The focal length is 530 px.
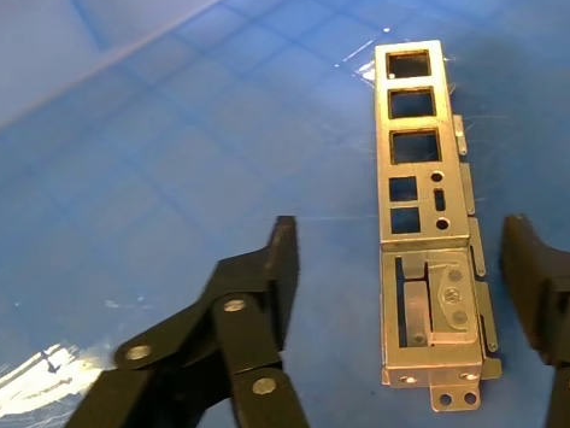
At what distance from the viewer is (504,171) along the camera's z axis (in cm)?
18.6

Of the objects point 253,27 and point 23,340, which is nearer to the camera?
point 23,340

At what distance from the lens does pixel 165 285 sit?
19.0cm

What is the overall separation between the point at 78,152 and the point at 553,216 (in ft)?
0.63

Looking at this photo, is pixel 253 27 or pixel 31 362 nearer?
pixel 31 362

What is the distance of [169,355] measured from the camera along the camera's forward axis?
0.11 m

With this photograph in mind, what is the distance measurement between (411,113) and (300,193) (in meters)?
0.05

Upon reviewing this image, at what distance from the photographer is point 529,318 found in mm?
128

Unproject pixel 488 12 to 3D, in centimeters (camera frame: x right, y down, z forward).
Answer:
(9.7, -9.6, 23.9)

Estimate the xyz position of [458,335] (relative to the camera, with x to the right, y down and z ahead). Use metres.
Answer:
(0.045, 0.032, 0.131)

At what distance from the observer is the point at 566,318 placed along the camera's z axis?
104mm

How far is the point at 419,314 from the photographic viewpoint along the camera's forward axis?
0.456 ft

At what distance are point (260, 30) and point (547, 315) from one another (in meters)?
0.20

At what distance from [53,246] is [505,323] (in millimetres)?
165

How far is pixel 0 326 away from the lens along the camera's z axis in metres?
0.20

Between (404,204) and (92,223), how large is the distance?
0.12m

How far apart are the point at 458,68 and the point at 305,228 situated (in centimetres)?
10.2

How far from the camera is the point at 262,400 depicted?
0.09 m

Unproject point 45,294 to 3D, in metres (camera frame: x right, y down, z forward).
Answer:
(-0.083, 0.029, 0.199)

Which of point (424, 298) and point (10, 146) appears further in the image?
point (10, 146)

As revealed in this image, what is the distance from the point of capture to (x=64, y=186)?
0.750 feet

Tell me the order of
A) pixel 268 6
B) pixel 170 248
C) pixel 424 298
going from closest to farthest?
1. pixel 424 298
2. pixel 170 248
3. pixel 268 6

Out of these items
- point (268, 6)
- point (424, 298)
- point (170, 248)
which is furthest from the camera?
point (268, 6)
